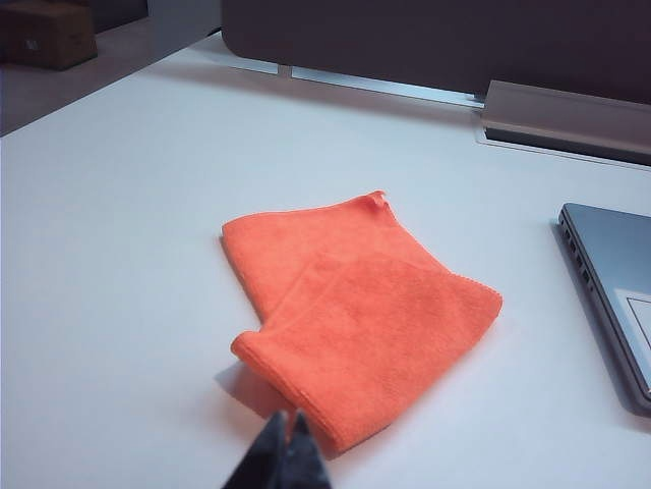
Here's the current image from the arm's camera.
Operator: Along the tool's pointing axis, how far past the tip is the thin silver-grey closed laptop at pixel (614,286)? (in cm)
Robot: Approximately 22.2 cm.
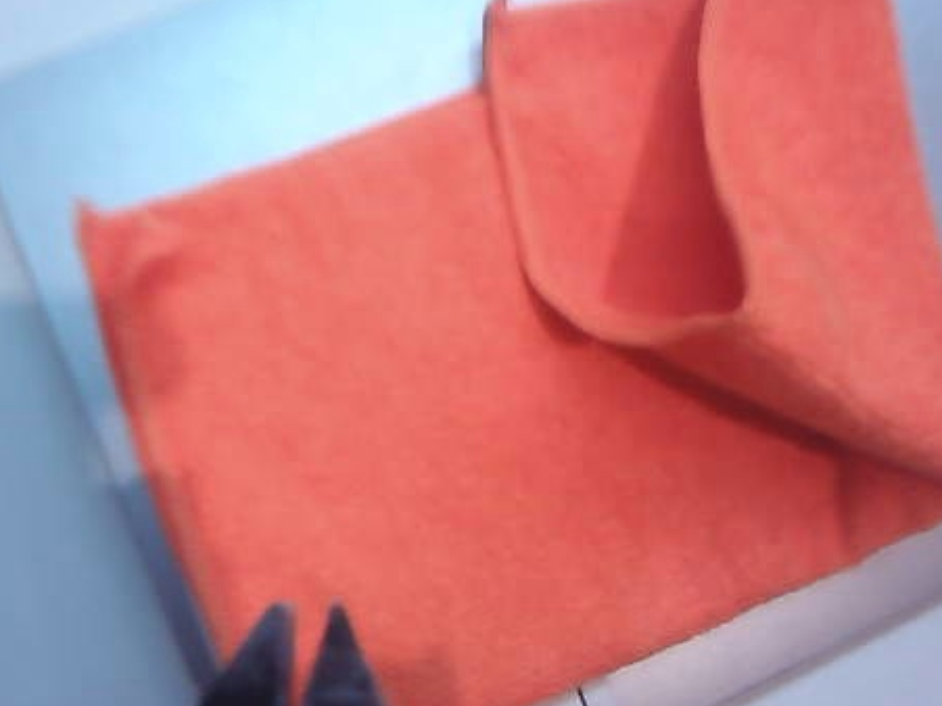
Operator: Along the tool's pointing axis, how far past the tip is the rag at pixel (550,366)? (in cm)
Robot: Approximately 14.1 cm.
